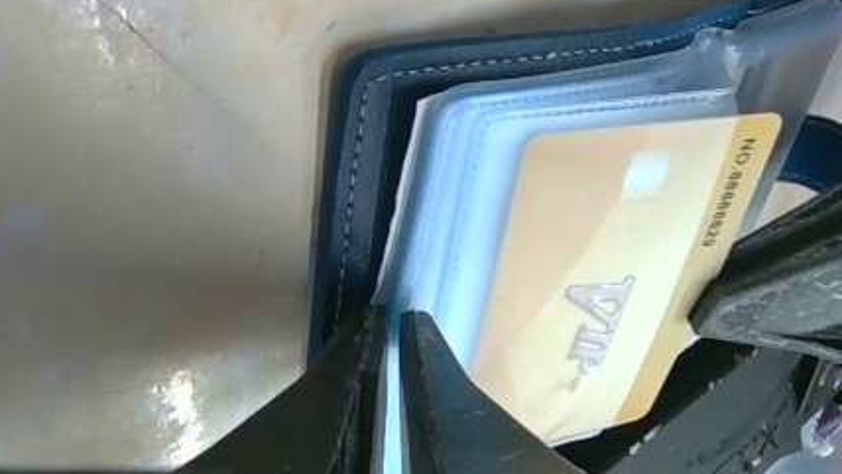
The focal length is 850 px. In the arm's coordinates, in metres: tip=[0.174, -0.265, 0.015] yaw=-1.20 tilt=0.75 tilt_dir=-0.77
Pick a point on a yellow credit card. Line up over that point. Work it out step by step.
Yellow credit card: pixel (599, 262)
Spot straight below the gripper: (361, 315)
Error right in the picture ~ 0.041 m
Error up in the picture ~ 0.003 m
Picture right, in the arm's axes = (cos(yaw), sin(yaw)) = (cos(-1.20), sin(-1.20)) = (0.362, -0.932)
Picture up, in the arm's axes = (-sin(yaw), cos(yaw)) = (0.932, 0.362)
Move = error right * picture right + error up * picture up = 0.041 * (0.362, -0.932) + 0.003 * (0.932, 0.362) = (0.018, -0.037) m
New position = tip + move = (0.174, -0.265) + (0.018, -0.037) = (0.192, -0.302) m
Distance to move = sqrt(0.018**2 + (-0.037)**2) = 0.041 m
Lined up before moving (within 0.02 m)? 0.041 >= 0.02, so no
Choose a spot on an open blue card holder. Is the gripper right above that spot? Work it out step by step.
Open blue card holder: pixel (359, 144)
Spot straight below the gripper: (361, 315)
Error right in the picture ~ -0.005 m
Error up in the picture ~ 0.037 m
Picture right, in the arm's axes = (cos(yaw), sin(yaw)) = (cos(-1.20), sin(-1.20)) = (0.362, -0.932)
Picture up, in the arm's axes = (-sin(yaw), cos(yaw)) = (0.932, 0.362)
Move = error right * picture right + error up * picture up = -0.005 * (0.362, -0.932) + 0.037 * (0.932, 0.362) = (0.033, 0.018) m
New position = tip + move = (0.174, -0.265) + (0.033, 0.018) = (0.207, -0.247) m
Distance to move = sqrt(0.033**2 + 0.018**2) = 0.038 m
Lined up (within 0.02 m)? 0.038 >= 0.02, so no
